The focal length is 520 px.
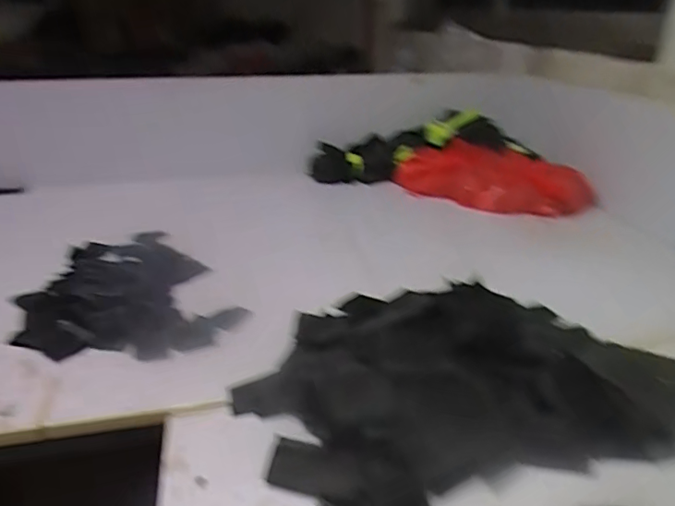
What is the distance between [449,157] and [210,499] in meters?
0.966

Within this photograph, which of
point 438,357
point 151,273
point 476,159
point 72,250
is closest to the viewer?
point 438,357

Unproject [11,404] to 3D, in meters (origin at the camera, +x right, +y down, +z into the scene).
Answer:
(-0.365, 0.170, 0.588)

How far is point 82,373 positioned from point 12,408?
81 millimetres

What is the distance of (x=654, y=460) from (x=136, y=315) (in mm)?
664

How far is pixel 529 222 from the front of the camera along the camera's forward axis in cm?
110.6

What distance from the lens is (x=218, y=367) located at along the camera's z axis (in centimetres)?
64.9

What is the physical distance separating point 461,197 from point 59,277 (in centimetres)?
84.6

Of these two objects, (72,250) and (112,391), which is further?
(72,250)

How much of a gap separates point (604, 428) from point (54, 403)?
585 millimetres

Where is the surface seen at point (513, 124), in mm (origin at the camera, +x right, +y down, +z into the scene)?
(499, -365, 1485)

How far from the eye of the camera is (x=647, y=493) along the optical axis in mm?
490

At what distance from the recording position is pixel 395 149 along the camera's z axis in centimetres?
139.3

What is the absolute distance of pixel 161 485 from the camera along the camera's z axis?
0.481 metres

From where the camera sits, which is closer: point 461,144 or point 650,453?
point 650,453

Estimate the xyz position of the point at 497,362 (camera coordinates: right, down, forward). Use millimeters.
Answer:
(170, 116, 559)

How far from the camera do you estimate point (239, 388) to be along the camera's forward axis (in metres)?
0.607

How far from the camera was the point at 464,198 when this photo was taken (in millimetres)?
1226

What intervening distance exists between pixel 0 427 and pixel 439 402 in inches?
18.32

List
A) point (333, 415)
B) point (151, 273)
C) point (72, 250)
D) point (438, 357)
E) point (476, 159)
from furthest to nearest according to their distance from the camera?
point (476, 159)
point (72, 250)
point (151, 273)
point (438, 357)
point (333, 415)

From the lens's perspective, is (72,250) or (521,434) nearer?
(521,434)

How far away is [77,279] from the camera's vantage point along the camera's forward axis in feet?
2.594

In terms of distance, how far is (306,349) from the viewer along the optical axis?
64.1cm
